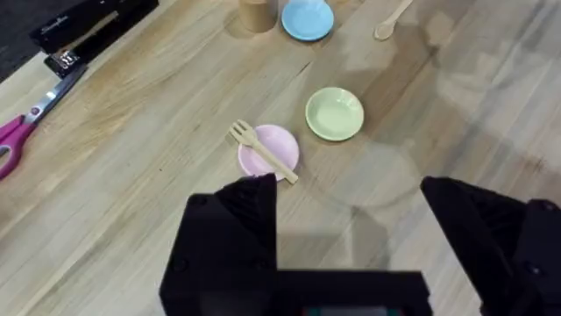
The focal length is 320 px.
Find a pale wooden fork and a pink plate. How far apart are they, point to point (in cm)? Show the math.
Pale wooden fork: pixel (242, 131), depth ≈ 42.2 cm
Pink plate: pixel (275, 137), depth ≈ 42.6 cm
Difference in the image plane ≈ 4.5 cm
Depth difference = 42.6 − 42.2 = 0.4 cm
Total distance = √(difference in the image plane² + depth difference²) = √(4.5² + 0.4²) = 4.5 cm
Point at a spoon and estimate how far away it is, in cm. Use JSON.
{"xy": [387, 26], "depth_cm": 49.1}
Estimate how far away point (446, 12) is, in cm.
50.4
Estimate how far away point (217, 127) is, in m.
0.436
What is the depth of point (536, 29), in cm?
49.8
